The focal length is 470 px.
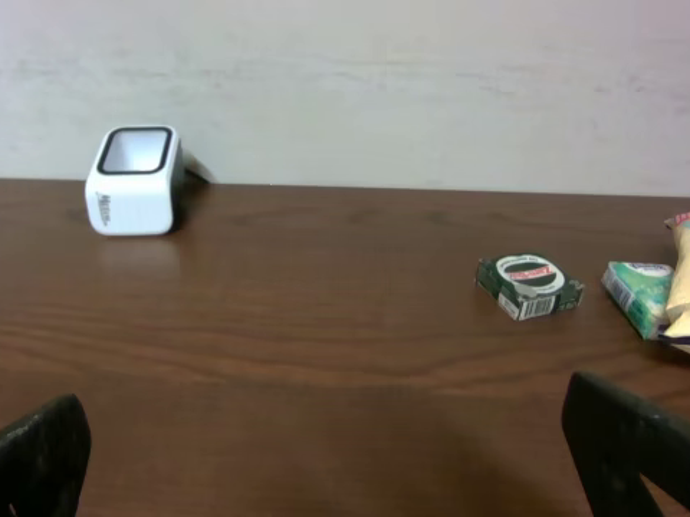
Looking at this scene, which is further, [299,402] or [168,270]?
[168,270]

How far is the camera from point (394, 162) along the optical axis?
58.9 cm

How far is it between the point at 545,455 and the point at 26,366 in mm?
354

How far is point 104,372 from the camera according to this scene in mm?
322

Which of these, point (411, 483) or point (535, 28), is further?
point (535, 28)

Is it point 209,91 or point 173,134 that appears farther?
point 209,91

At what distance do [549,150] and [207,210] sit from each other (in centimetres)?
42.0

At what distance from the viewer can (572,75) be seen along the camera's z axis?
1.759 feet

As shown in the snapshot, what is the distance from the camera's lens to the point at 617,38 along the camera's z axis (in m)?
0.517

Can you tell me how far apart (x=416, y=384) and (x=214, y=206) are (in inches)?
13.40

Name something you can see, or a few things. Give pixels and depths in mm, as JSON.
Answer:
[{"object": "small green box", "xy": [529, 285], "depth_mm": 392}, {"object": "green packet", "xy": [637, 293], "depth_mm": 386}]

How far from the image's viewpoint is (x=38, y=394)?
0.301m

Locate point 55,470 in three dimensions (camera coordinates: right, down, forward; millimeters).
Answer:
(-49, 36, 76)

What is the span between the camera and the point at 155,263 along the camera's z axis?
44.1cm

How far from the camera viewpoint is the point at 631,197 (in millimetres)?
611

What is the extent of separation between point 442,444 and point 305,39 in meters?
0.431

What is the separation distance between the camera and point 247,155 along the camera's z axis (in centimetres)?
58.5

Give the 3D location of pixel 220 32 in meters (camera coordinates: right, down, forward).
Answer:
(-0.138, -0.252, 0.506)
